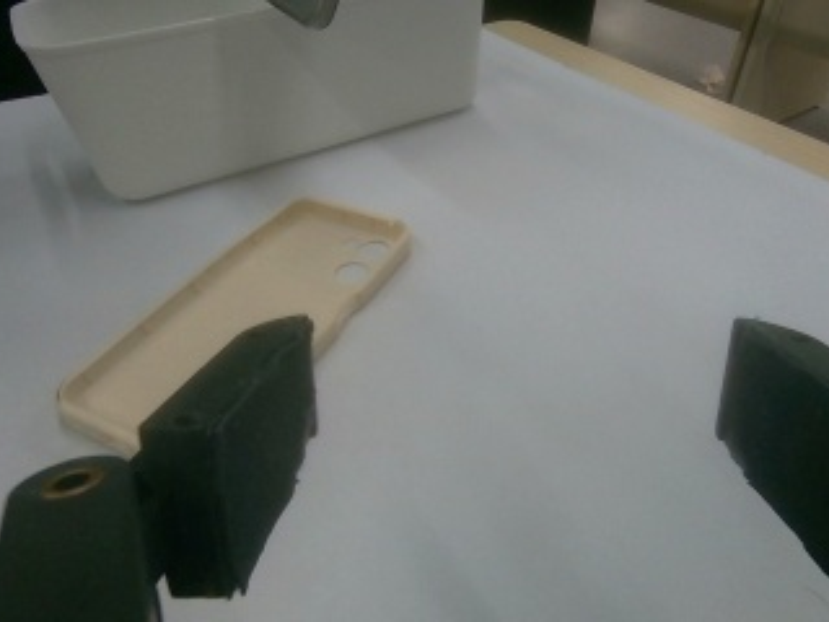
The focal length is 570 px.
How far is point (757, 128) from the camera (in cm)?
46.2
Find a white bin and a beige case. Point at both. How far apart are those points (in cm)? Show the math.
White bin: pixel (242, 79), depth ≈ 32.5 cm
Beige case: pixel (242, 312), depth ≈ 27.1 cm
Difference across the image ≈ 13.7 cm
Depth difference = 32.5 - 27.1 = 5.4 cm
Straight-line distance = √(difference across the image² + depth difference²) = √(13.7² + 5.4²) = 14.7 cm
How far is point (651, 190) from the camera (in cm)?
35.2
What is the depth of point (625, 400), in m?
0.234
